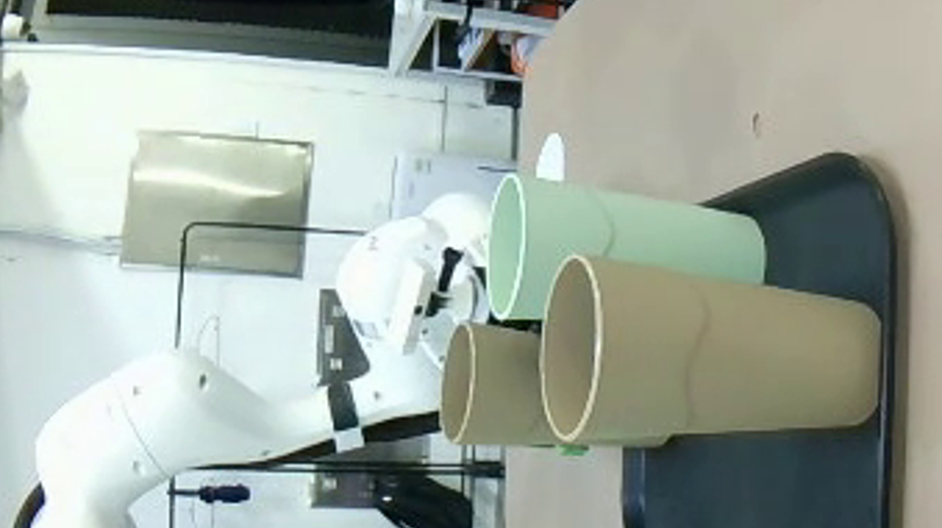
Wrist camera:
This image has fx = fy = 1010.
[request] Should someone behind the camera, looking the same way, grab the tray at column 762, row 523 with their left or right hand if they want to reach across their body? Answer in JSON.
[reply] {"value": "left"}
[request] Which way should a virtual pan shift the view, right or left, so that the tray at column 762, row 523 drifts toward the centre? Answer in JSON.
[reply] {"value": "right"}
[request] In a Cartesian frame with y pointing up over the image, would subtracting the y of the mint cup at column 548, row 223 from the y of the tan cup at column 651, row 357 give a positive or negative number? Answer in JSON.
[reply] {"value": "negative"}
[request] Would the tan cup at column 651, row 357 mostly fit inside a crop of the image's left half? Answer in JSON.
[reply] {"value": "no"}
